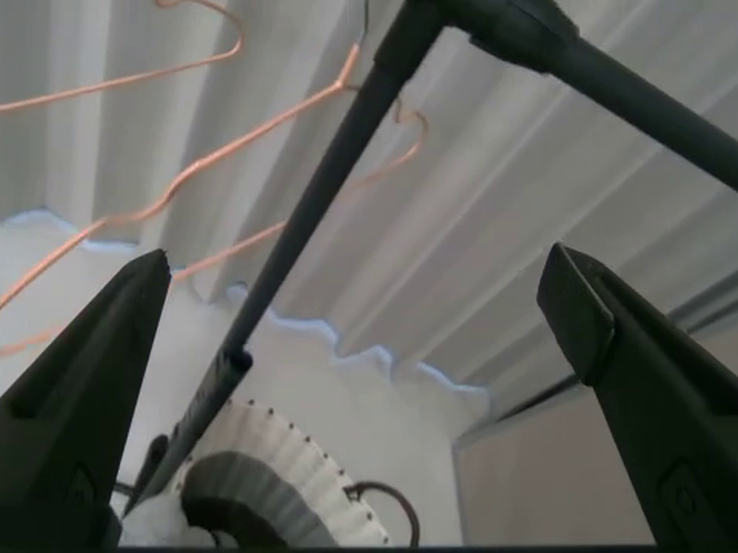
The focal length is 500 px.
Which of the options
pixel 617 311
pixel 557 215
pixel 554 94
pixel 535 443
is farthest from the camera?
pixel 535 443

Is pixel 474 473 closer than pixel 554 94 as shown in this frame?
No

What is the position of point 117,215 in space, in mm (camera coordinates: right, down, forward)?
(-641, -155, 1198)

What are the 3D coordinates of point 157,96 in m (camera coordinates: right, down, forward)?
(-0.435, -0.373, 0.974)

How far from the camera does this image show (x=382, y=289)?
1.33m

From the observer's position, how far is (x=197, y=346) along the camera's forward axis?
1266 millimetres

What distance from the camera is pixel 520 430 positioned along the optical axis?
137.5cm

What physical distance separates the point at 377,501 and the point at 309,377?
14.53 inches

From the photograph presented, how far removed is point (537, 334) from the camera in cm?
146.9

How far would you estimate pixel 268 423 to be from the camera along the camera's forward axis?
801 millimetres

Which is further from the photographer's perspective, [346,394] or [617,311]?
[346,394]

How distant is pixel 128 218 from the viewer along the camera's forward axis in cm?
118.7

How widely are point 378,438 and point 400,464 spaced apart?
0.294 feet

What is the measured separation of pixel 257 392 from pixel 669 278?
1066 mm

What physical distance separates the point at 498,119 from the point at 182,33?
0.62 meters

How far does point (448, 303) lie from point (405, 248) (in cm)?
22.2

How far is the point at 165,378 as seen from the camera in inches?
46.11

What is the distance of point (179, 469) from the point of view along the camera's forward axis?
0.65m

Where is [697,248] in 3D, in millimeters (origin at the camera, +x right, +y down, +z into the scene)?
(751, -65, 1212)

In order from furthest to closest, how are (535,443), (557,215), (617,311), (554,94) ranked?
(535,443) > (557,215) > (554,94) > (617,311)

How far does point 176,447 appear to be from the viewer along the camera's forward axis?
61.5cm

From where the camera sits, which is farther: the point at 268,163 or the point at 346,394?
the point at 346,394

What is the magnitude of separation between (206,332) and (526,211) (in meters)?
0.86
